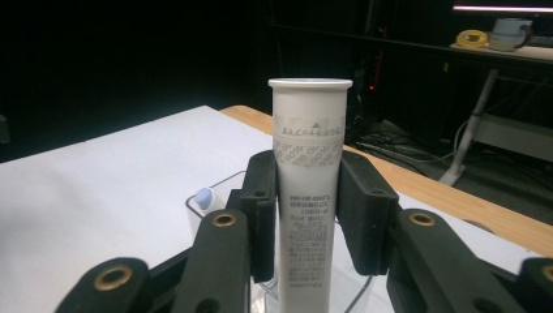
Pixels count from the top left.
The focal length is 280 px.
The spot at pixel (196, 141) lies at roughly 19.6 inches from the camera.
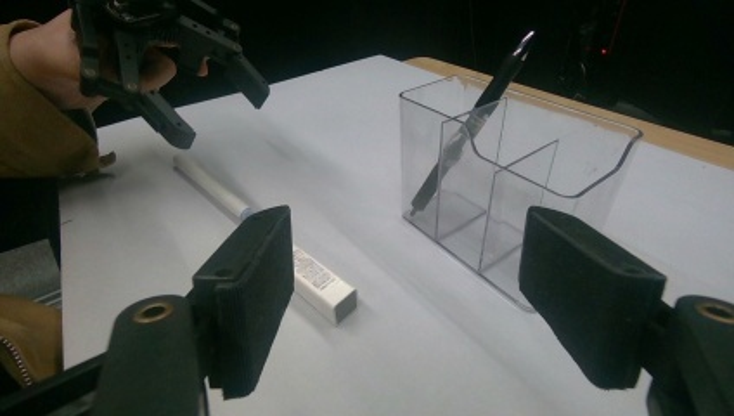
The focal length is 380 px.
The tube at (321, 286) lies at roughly 8.8 inches from the camera.
